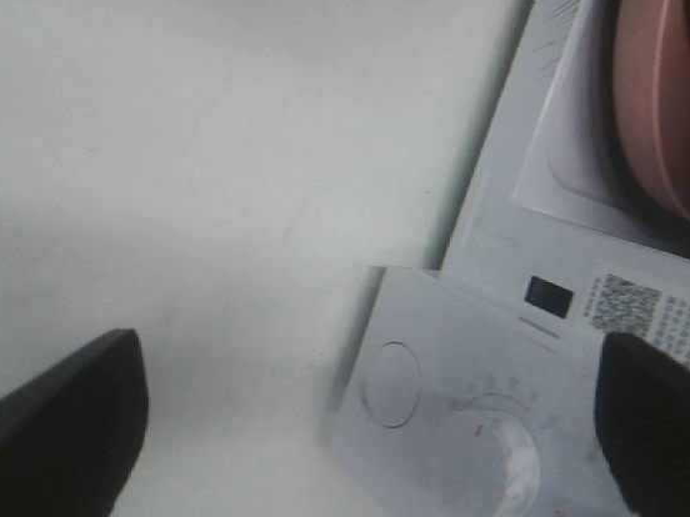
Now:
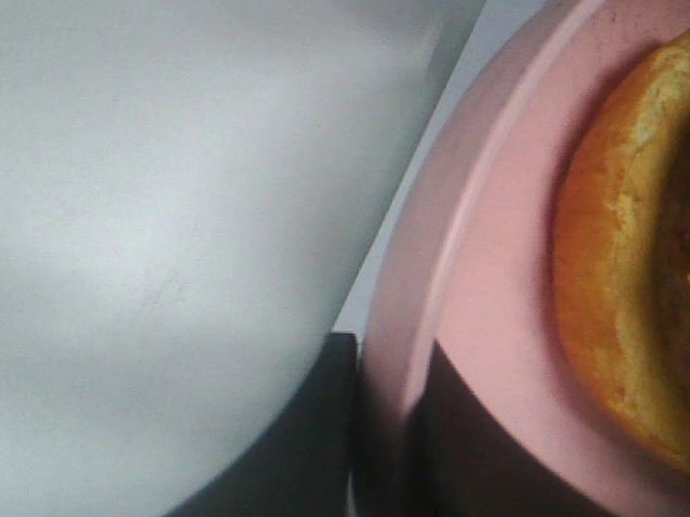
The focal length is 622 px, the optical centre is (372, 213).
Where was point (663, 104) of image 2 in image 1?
out of view
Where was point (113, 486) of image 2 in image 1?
[403, 103]
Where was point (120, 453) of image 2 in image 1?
[405, 80]
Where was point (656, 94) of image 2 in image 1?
out of view
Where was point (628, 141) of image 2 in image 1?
out of view
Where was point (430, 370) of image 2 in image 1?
on the gripper
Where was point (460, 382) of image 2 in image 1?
on the gripper
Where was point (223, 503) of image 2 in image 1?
on the gripper
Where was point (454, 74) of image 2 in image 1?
out of view
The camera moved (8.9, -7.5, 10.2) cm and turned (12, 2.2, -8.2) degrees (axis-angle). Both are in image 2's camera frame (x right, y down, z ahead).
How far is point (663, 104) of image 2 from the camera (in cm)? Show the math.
Same point in image 1: out of view, so can't triangulate
Depth by eye ≈ 12.9 cm
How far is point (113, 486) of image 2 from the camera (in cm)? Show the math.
Same point in image 1: (403, 103)
Lens distortion: small
With the camera's turn undone = (403, 103) rotated by (-12, -2.2, 8.2) degrees = (385, 238)
Parallax in x = 385 - 113 = 272 px
Pixels from centre = 385 - 372 = 13 px
Depth = (focal length · move right - pixels from centre · move ahead) / parallax = (622 · 8.9 - 13 · 10.2) / 272 = (5535.8 - 132.6) / 272 = 5403.2 / 272 = 19.9 cm
